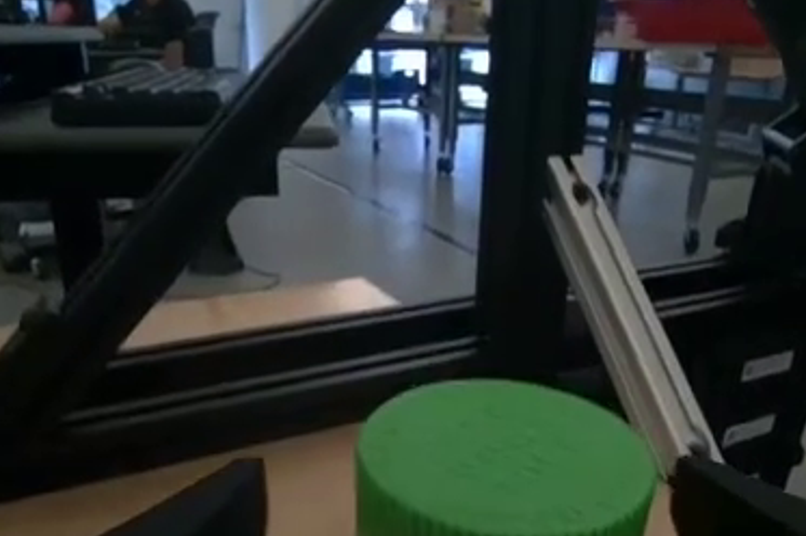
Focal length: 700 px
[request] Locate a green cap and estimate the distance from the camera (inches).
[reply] (504, 513), 3 inches
